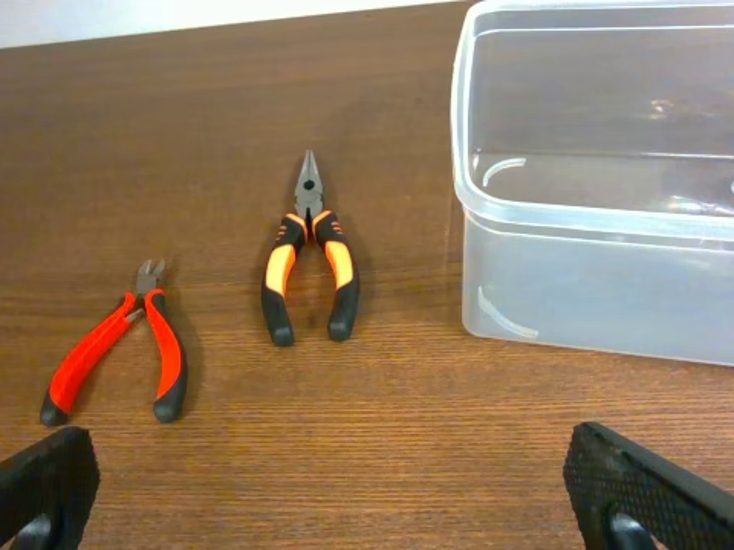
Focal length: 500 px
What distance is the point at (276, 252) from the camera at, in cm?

Looks like 28.3 centimeters.

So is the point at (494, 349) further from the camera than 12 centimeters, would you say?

yep

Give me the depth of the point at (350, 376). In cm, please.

The depth is 24.8 centimeters.

